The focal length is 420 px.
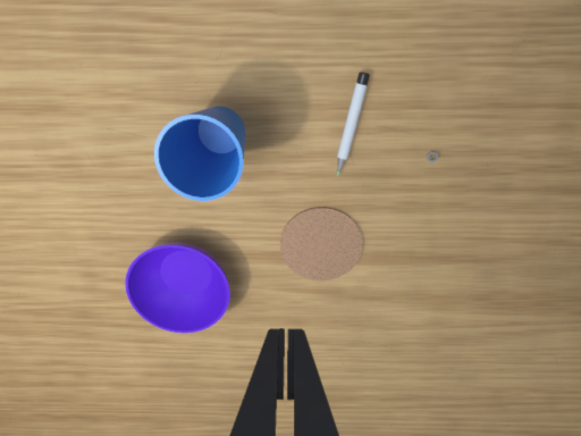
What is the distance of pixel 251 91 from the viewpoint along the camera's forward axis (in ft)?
1.292

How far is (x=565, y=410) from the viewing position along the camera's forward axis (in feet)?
1.800

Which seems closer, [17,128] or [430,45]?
[430,45]

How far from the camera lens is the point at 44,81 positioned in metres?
0.395

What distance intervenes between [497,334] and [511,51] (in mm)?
316

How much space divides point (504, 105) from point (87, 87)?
15.28 inches

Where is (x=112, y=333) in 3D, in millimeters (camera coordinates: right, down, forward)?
(-217, 140, 517)

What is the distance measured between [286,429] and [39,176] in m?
0.440

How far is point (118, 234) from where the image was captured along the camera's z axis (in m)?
0.460

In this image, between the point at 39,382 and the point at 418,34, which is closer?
the point at 418,34

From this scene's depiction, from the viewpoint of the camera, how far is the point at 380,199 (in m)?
0.435

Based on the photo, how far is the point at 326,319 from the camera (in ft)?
1.638

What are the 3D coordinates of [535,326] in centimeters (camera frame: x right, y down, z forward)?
(28.6, 12.7, 49.5)

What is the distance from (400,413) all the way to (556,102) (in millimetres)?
414

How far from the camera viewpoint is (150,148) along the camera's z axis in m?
0.419

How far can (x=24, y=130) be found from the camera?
415 mm

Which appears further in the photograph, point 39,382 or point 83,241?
point 39,382
